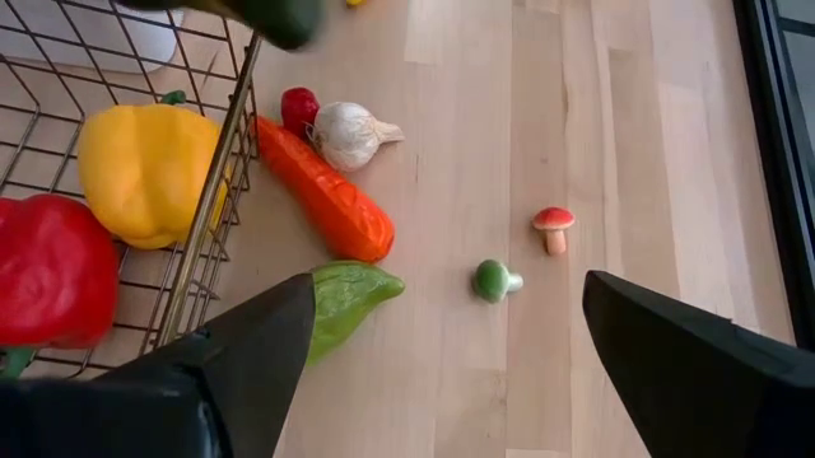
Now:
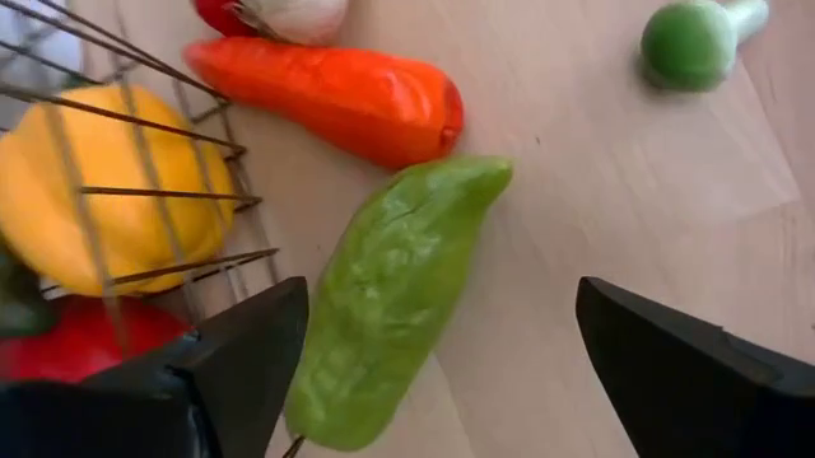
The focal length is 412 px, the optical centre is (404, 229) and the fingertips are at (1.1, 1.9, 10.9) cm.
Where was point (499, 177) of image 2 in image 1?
[397, 289]
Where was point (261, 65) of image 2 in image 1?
[304, 161]
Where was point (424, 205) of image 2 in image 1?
[360, 282]
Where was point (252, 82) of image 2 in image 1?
[293, 164]
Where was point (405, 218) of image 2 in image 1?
[348, 283]
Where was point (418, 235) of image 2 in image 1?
[349, 295]
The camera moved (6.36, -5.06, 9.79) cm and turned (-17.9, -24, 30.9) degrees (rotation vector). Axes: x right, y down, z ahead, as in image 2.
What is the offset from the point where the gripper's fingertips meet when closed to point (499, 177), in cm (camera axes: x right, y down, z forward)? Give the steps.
Same point in image 1: (397, 289)
Lens distortion: small
Without the rotation = (397, 289) rotated by (17.9, 24, -30.9) degrees = (572, 108)
Parallax in x = 572 - 499 = 73 px
Pixels from centre = 572 - 404 = 168 px
Depth = (focal length × move right - pixels from centre × move ahead) / parallax = (412 × 6.36 - 168 × 9.79) / 73 = (2620.32 - 1644.72) / 73 = 975.6 / 73 = 13.4 cm
Right of the camera = (x - centre x) × depth / focal length = (499 - 404) × 13.4 / 412 = 3.1 cm
Down from the camera = (y - centre y) × depth / focal length = (177 - 229) × 13.4 / 412 = -1.7 cm
From the fingertips = (right, down, depth) - fingertips = (3.1, -1.7, 13.4) - (1.1, 1.9, 10.9) = (2.0, -3.6, 2.5) cm
Between the fingers? no
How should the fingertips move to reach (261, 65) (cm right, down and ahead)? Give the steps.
Same point in image 1: (304, 161)
Lens distortion: small
Without the rotation = (304, 161) rotated by (17.9, 24, -30.9) degrees = (413, 46)
Parallax in x = 413 - 261 = 152 px
Pixels from centre = 413 - 404 = 9 px
Depth = (focal length × move right - pixels from centre × move ahead) / parallax = (412 × 6.36 - 9 × 9.79) / 152 = (2620.32 - 88.11) / 152 = 2532.21 / 152 = 16.7 cm
Right of the camera = (x - centre x) × depth / focal length = (261 - 404) × 16.7 / 412 = -5.8 cm
Down from the camera = (y - centre y) × depth / focal length = (65 - 229) × 16.7 / 412 = -6.6 cm
From the fingertips = (right, down, depth) - fingertips = (-5.8, -6.6, 16.7) - (1.1, 1.9, 10.9) = (-6.9, -8.5, 5.8) cm
Between the fingers? no
